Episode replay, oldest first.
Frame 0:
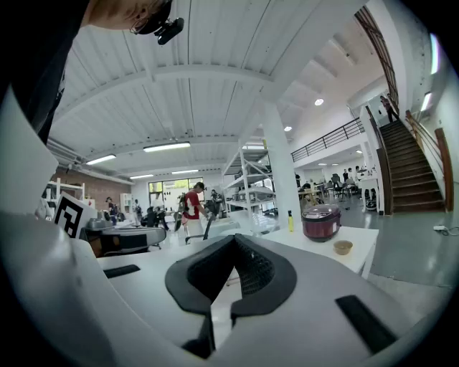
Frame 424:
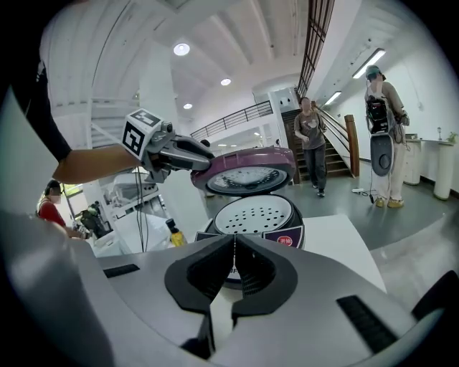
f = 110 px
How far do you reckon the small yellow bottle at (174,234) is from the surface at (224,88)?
Just about 7.85 m.

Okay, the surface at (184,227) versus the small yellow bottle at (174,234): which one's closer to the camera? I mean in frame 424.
The small yellow bottle at (174,234), by the look of it.

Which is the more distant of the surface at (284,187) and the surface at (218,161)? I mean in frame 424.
I'd go with the surface at (284,187).

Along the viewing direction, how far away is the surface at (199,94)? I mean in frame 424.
Approximately 5.34 m.

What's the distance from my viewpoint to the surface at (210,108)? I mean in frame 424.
It's 6.11 m away.

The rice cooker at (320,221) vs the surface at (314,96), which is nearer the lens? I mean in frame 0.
That's the rice cooker at (320,221).

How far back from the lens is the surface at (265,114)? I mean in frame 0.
1.55 m.

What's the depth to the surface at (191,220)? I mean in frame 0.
2.09 m.

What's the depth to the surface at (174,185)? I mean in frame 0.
I'd say 5.25 m.

